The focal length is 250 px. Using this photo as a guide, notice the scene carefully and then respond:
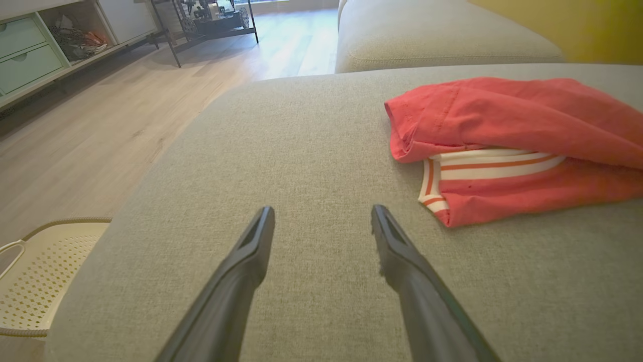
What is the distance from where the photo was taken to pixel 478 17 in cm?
75.2

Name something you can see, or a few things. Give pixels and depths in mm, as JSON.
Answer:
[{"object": "garment", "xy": [507, 146], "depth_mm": 185}]

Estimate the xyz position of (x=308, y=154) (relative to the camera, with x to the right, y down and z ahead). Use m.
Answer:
(-0.014, -0.039, 0.252)

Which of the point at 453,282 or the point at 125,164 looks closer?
the point at 453,282

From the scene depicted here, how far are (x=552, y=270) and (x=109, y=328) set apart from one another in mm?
304

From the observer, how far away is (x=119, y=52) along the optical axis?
2.314 m

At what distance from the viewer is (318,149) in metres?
0.255

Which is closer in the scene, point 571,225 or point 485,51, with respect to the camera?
point 571,225

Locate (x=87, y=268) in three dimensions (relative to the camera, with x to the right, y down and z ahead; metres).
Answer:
(-0.202, 0.067, 0.203)

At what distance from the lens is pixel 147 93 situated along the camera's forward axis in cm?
145.9

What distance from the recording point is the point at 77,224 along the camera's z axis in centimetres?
51.7

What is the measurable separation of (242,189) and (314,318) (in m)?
0.129

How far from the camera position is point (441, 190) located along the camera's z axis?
0.633ft

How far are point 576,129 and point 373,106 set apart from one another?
0.191 metres

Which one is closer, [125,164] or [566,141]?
[566,141]

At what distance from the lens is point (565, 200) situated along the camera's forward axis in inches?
6.85

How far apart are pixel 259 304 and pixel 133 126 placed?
4.560 feet

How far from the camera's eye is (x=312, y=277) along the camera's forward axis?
6.64 inches
